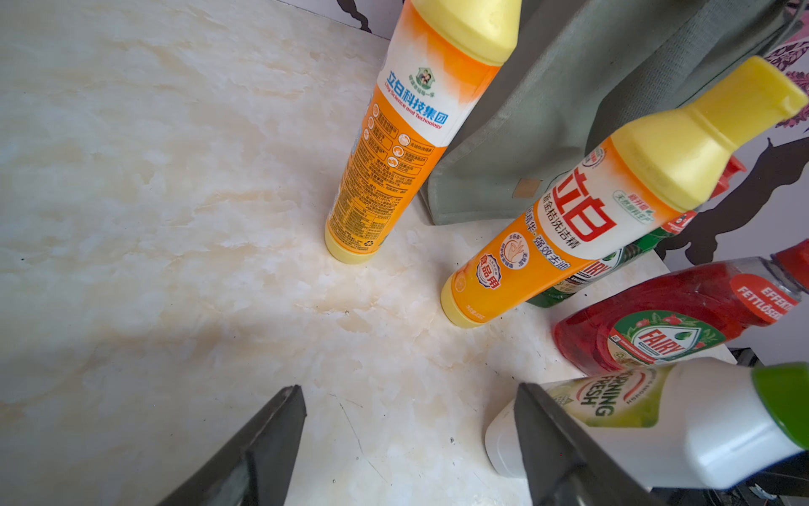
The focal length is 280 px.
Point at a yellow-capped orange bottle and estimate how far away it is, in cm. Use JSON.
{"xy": [650, 174], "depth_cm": 13.6}
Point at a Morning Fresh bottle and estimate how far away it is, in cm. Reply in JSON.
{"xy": [695, 422], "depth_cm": 12.8}
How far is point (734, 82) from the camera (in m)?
0.121
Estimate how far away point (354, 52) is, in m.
0.452
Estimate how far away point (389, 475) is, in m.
0.192
